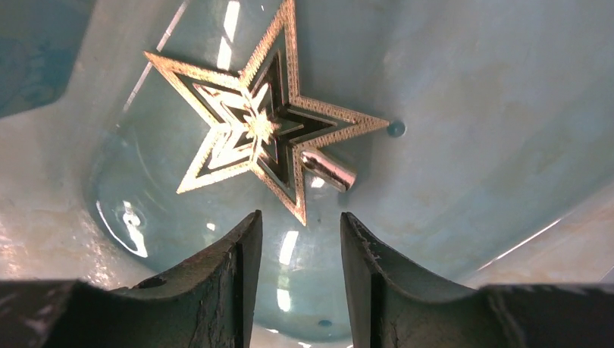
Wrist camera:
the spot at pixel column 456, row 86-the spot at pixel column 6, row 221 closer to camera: the spot at pixel column 456, row 86
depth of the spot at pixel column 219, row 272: 8.3 cm
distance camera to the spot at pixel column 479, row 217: 16.1 cm
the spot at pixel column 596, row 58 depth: 12.1 cm
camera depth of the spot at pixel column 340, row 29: 11.9 cm
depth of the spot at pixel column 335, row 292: 19.2 cm
